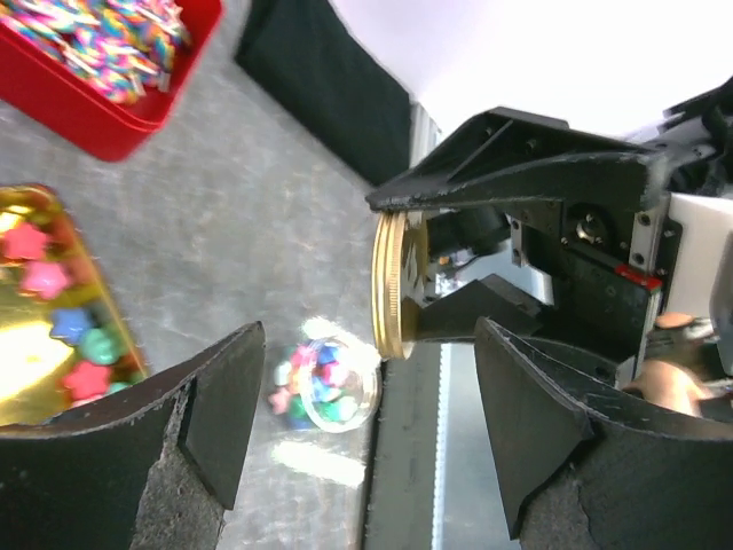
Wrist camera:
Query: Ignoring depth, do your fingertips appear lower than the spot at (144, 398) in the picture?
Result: No.
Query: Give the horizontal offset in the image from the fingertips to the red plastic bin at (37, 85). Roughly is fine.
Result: The side-to-side move that centers the gripper on the red plastic bin at (37, 85) is 21 centimetres to the left.
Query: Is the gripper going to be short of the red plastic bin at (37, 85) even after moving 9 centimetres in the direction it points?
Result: yes
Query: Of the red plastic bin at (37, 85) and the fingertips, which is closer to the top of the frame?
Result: The red plastic bin at (37, 85) is closer to the top edge than the fingertips.
